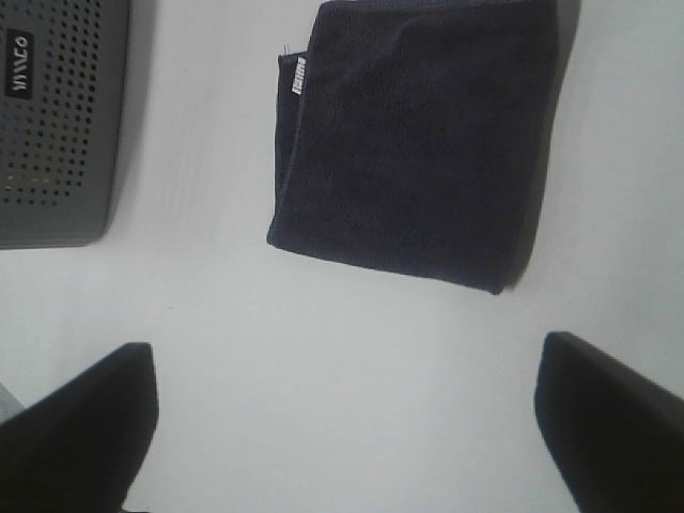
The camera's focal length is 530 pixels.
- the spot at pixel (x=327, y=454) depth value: 36.6 cm
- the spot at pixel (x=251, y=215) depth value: 41.5 cm
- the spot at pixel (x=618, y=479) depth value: 9.1 cm
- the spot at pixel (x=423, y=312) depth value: 32.8 cm
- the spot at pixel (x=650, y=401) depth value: 8.7 cm
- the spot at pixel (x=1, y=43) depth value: 43.9 cm
